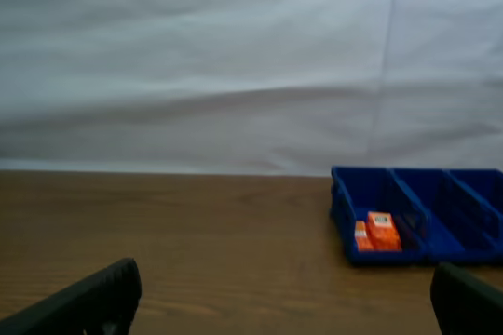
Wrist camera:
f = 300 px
**How far are the gripper fingertips from the blue tray at [473, 219]?**
Roughly 44.1 centimetres.

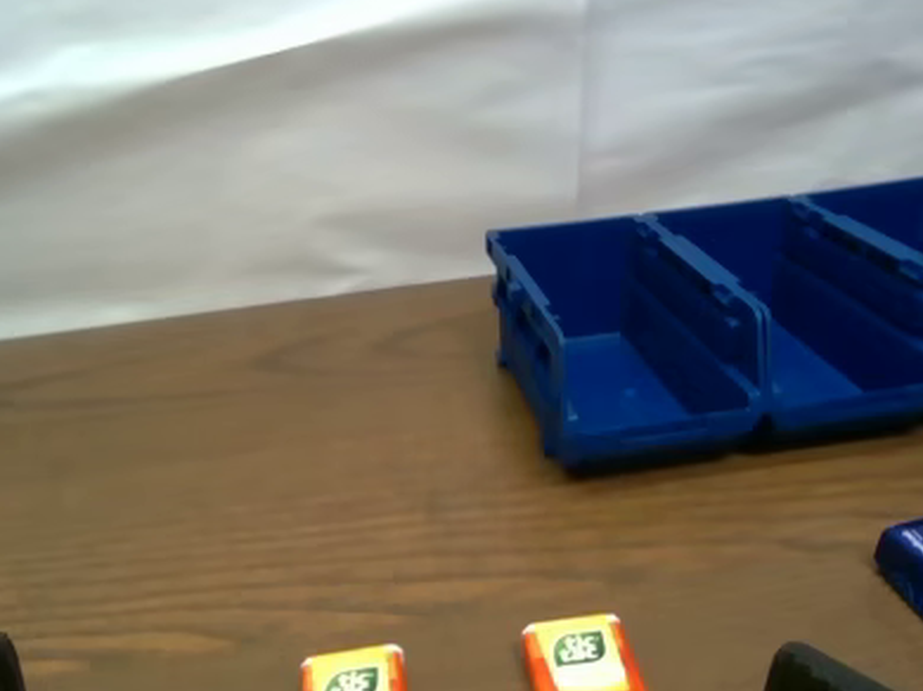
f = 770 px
**How far are the gripper fingertips from the blue tray at [836, 311]?**
Roughly 44.5 centimetres.

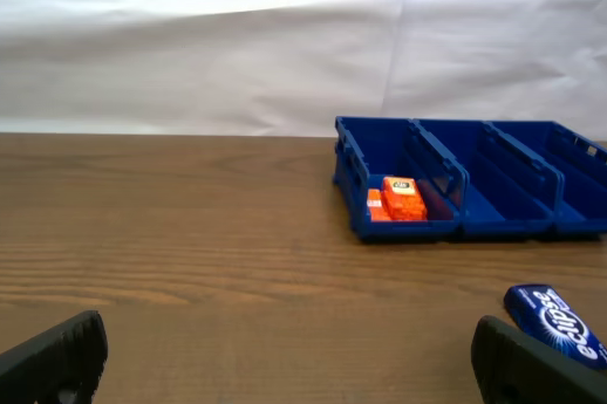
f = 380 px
**How far are the gripper fingertips from the blue tray at [509, 177]?**
Roughly 43.1 centimetres.

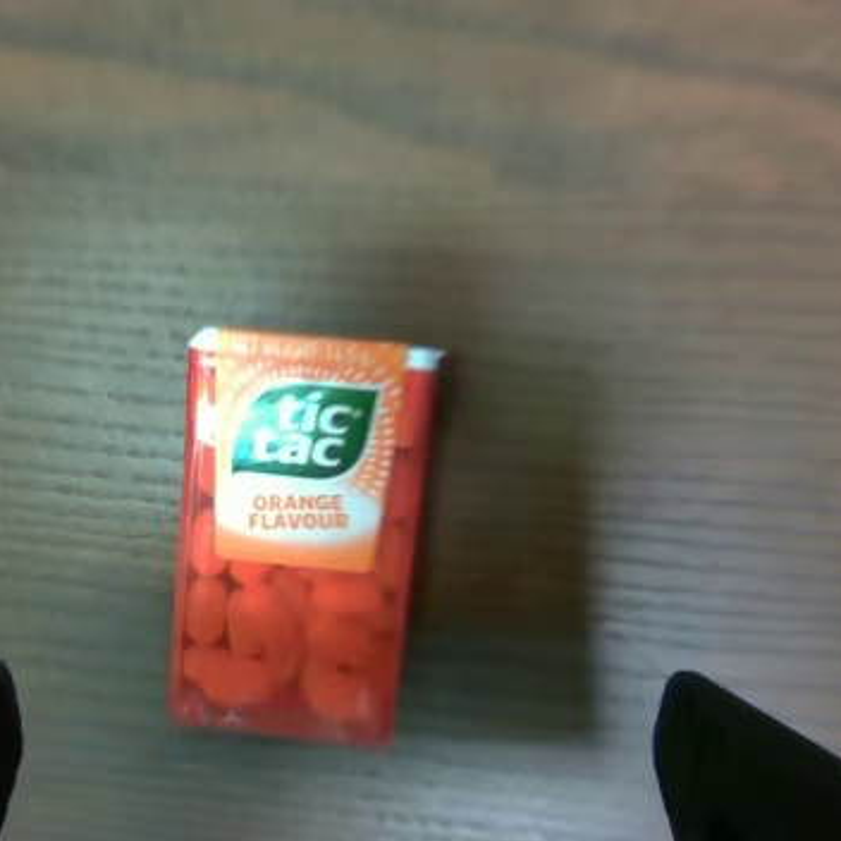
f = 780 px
**How far are the gripper fingertips from the box at [307, 445]?**
Roughly 4.0 centimetres.

